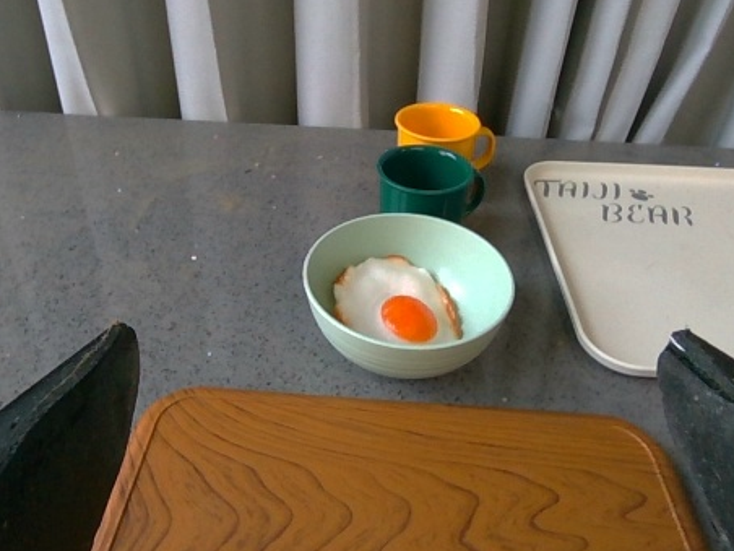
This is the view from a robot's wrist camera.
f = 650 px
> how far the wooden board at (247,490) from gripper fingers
Around 25.5 cm to the wooden board at (247,490).
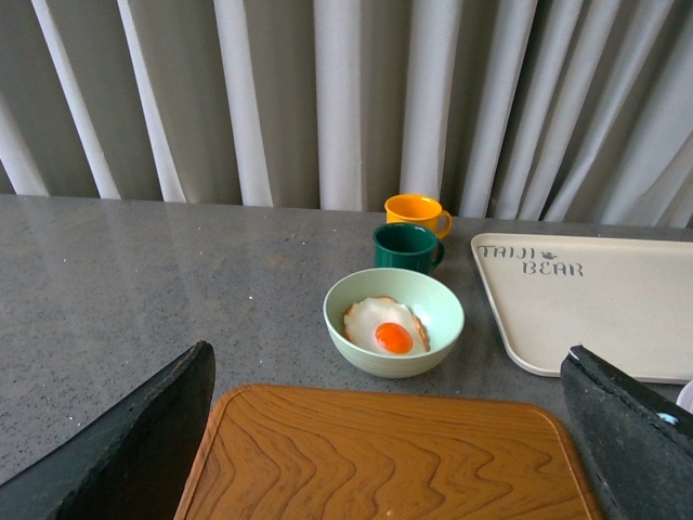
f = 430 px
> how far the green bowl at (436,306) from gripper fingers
Around 33.9 cm to the green bowl at (436,306).
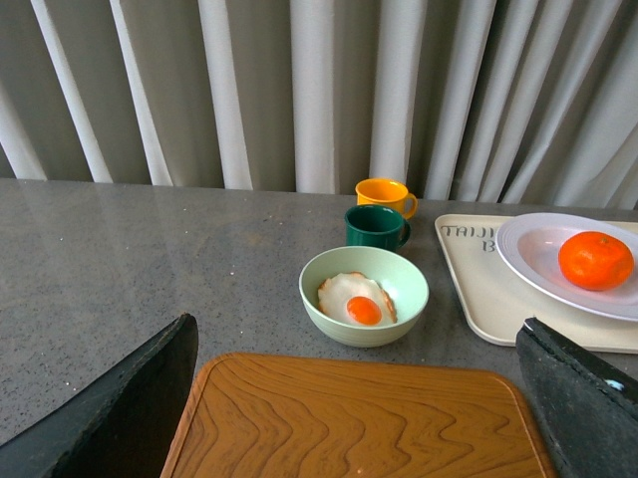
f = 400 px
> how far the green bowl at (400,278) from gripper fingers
Around 34.5 cm to the green bowl at (400,278).
